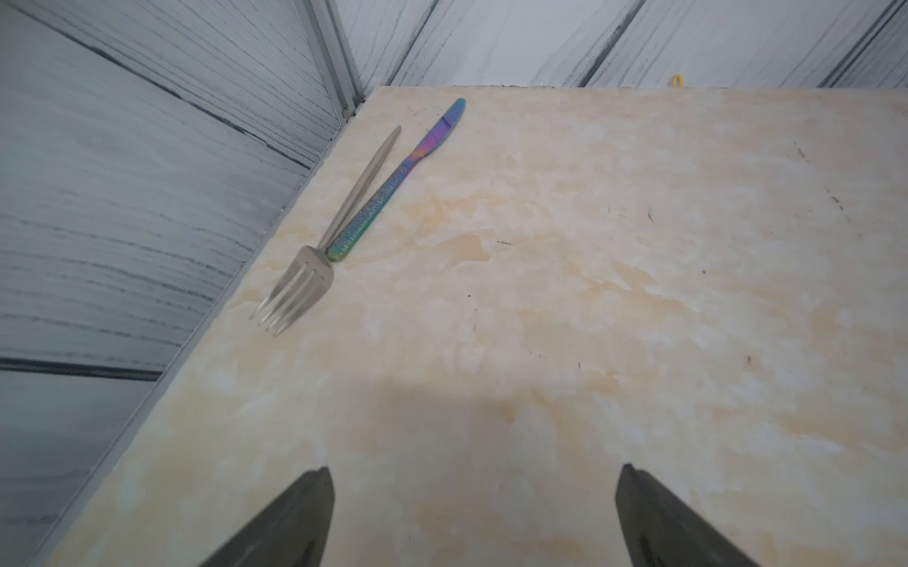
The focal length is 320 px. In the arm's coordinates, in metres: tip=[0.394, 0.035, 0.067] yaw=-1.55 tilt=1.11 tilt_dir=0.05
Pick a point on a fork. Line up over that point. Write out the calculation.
Fork: pixel (294, 289)
Where the gripper would land: (469, 497)
Gap right in the image ≈ -0.105 m
Gap up in the image ≈ 0.103 m
Image right, in the arm's axes = (cos(yaw), sin(yaw)) = (cos(-1.55), sin(-1.55)) = (0.021, -1.000)
Image up, in the arm's axes = (-sin(yaw), cos(yaw)) = (1.000, 0.021)
Move = gap right × image right + gap up × image up = -0.105 × (0.021, -1.000) + 0.103 × (1.000, 0.021) = (0.101, 0.107) m
Target = tip + move = (0.394, 0.035) + (0.101, 0.107) = (0.495, 0.142) m
Length of the move = √(0.101² + 0.107²) = 0.147 m
Lined up before the move (within 0.02 m)? 0.147 ≥ 0.02, so no
